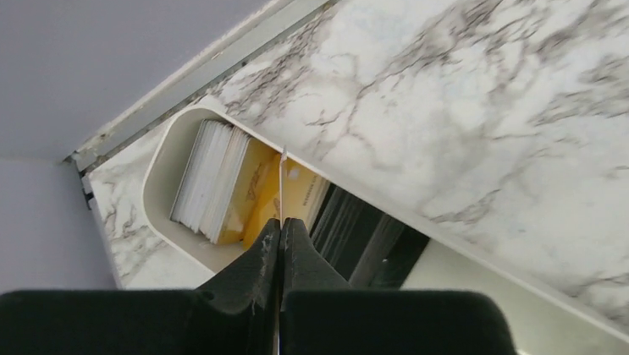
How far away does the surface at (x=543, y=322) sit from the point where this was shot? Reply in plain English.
Maybe 247 mm.
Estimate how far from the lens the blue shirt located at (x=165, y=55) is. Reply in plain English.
I can't find the blue shirt in this picture.
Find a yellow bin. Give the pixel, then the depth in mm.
I don't see a yellow bin.
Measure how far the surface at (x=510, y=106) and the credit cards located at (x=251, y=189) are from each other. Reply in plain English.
Approximately 199 mm.
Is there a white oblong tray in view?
yep
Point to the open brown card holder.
I don't see any open brown card holder in this image.
